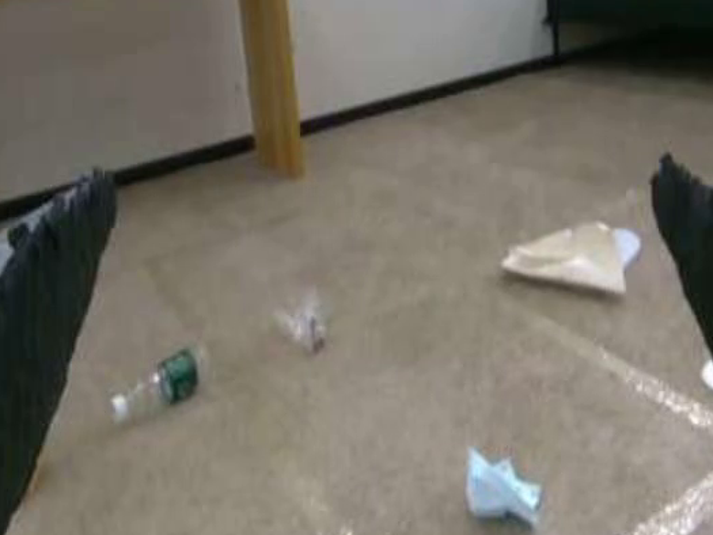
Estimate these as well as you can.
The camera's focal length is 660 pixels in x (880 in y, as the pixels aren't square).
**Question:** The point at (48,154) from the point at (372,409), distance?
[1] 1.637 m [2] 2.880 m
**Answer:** [1]

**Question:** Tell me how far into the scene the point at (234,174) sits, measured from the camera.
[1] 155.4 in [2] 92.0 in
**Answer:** [2]

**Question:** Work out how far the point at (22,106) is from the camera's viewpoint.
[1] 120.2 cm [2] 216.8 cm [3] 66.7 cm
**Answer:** [2]

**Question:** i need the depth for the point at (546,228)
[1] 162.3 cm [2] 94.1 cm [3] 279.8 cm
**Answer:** [1]

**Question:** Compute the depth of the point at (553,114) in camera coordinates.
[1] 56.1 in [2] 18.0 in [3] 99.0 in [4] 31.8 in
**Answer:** [3]

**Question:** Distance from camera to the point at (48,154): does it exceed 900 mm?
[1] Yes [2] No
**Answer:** [1]

